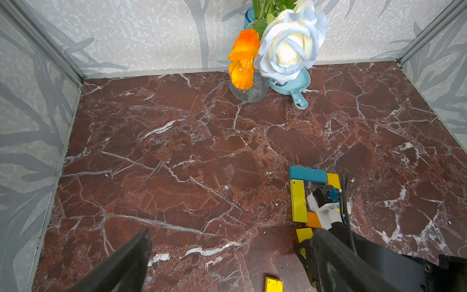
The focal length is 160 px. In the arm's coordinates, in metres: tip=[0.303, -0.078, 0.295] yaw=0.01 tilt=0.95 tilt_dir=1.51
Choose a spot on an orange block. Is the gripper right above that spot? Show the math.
Orange block: pixel (313, 220)
Where the gripper would land: (220, 236)
Error right in the picture: about 0.205 m
Error up in the picture: about 0.029 m
Picture right, in the arm's axes = (cos(yaw), sin(yaw)) = (cos(0.01), sin(0.01)) = (1.000, 0.010)
Picture up, in the arm's axes = (-sin(yaw), cos(yaw)) = (-0.010, 1.000)
Move = error right * picture right + error up * picture up = 0.205 * (1.000, 0.010) + 0.029 * (-0.010, 1.000) = (0.205, 0.031) m
New position = tip + move = (0.303, -0.078) + (0.205, 0.031) = (0.508, -0.047) m
Length of the move = sqrt(0.205^2 + 0.031^2) = 0.207 m
Lined up (within 0.02 m)? 0.207 >= 0.02, so no
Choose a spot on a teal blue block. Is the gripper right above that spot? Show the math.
Teal blue block: pixel (307, 174)
Where the gripper would land: (220, 236)
Error right in the picture: about 0.213 m
Error up in the picture: about 0.127 m
Picture right, in the arm's axes = (cos(yaw), sin(yaw)) = (cos(0.01), sin(0.01)) = (1.000, 0.010)
Picture up, in the arm's axes = (-sin(yaw), cos(yaw)) = (-0.010, 1.000)
Move = error right * picture right + error up * picture up = 0.213 * (1.000, 0.010) + 0.127 * (-0.010, 1.000) = (0.212, 0.129) m
New position = tip + move = (0.303, -0.078) + (0.212, 0.129) = (0.515, 0.051) m
Length of the move = sqrt(0.212^2 + 0.129^2) = 0.248 m
Lined up (within 0.02 m)? 0.248 >= 0.02, so no
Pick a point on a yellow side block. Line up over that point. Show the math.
Yellow side block: pixel (332, 179)
Where the gripper would land: (220, 236)
Error right in the picture: about 0.276 m
Error up in the picture: about 0.116 m
Picture right, in the arm's axes = (cos(yaw), sin(yaw)) = (cos(0.01), sin(0.01)) = (1.000, 0.010)
Picture up, in the arm's axes = (-sin(yaw), cos(yaw)) = (-0.010, 1.000)
Move = error right * picture right + error up * picture up = 0.276 * (1.000, 0.010) + 0.116 * (-0.010, 1.000) = (0.275, 0.119) m
New position = tip + move = (0.303, -0.078) + (0.275, 0.119) = (0.578, 0.041) m
Length of the move = sqrt(0.275^2 + 0.119^2) = 0.300 m
Lined up before moving (within 0.02 m)? 0.300 >= 0.02, so no
